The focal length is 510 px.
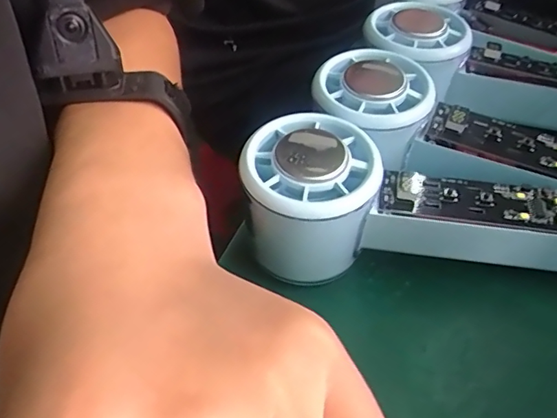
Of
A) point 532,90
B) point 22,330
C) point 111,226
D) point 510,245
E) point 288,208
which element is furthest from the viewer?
point 532,90

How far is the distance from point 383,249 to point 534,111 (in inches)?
6.00

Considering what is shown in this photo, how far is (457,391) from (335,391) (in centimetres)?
10.6

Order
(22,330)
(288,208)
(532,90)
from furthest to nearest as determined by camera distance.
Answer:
1. (532,90)
2. (288,208)
3. (22,330)

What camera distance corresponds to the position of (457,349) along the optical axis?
0.213 metres

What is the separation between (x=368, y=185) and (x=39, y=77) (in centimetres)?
14.0

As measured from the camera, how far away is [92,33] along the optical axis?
0.206 meters

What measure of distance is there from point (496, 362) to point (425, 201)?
2.88 inches

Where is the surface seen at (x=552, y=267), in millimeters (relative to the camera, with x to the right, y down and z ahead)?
(123, 26, 222)

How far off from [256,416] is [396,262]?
139 mm

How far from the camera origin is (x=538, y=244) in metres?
0.211

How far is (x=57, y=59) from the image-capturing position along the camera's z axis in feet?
0.674

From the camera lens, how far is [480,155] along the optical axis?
0.761 feet

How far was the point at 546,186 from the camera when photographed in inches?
8.58

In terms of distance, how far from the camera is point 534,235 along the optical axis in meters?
0.207

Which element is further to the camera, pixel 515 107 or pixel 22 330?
pixel 515 107

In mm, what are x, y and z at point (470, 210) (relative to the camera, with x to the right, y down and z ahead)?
(82, 1, 211)

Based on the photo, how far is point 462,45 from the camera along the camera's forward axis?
0.885ft

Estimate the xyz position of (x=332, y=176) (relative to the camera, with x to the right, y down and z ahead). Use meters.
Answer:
(0.021, -0.013, 0.199)

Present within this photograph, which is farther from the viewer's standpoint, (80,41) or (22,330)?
(80,41)

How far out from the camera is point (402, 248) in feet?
0.743

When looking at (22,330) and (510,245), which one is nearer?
(22,330)

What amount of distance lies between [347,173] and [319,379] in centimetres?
9.9
